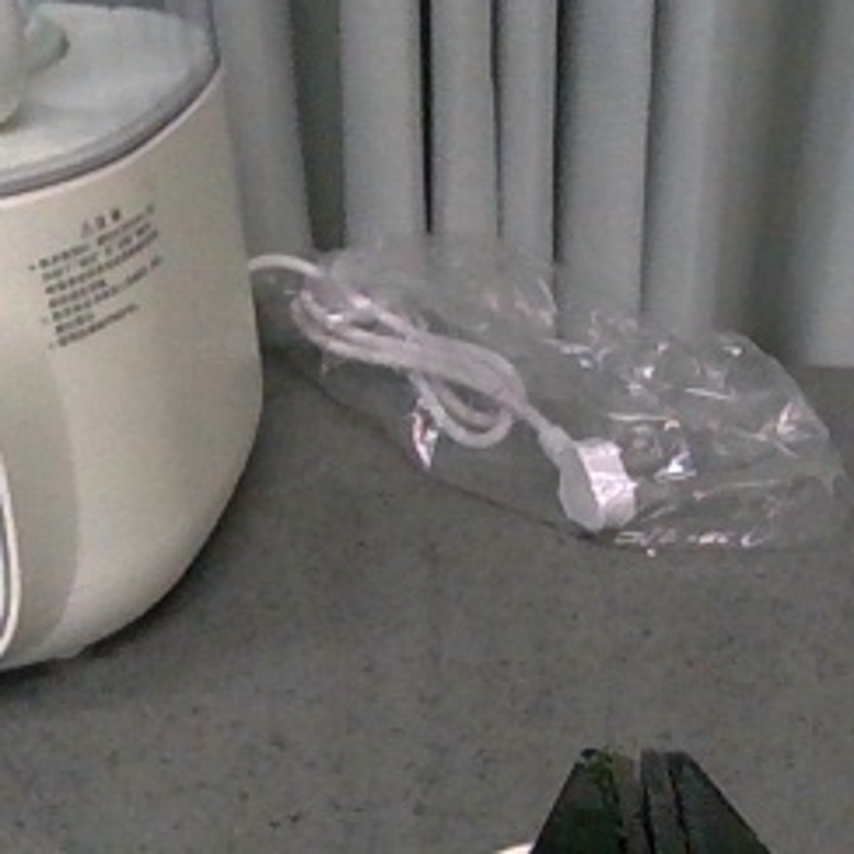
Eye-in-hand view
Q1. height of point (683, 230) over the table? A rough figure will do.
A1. It's 0.06 meters up.

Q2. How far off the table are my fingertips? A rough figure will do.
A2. I'd estimate 0.22 meters.

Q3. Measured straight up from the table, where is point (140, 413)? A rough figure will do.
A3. It's 0.09 meters up.

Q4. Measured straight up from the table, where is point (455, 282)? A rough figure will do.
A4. Its height is 0.05 meters.

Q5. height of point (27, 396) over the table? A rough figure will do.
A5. It's 0.12 meters up.

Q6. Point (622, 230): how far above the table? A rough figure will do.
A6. It's 0.06 meters up.

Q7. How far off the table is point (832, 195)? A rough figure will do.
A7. Its height is 0.08 meters.

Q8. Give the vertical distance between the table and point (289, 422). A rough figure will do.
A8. Its height is 0.00 meters.

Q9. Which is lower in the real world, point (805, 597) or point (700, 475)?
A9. Point (805, 597) is lower.

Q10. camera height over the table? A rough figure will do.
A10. It's 0.29 meters up.

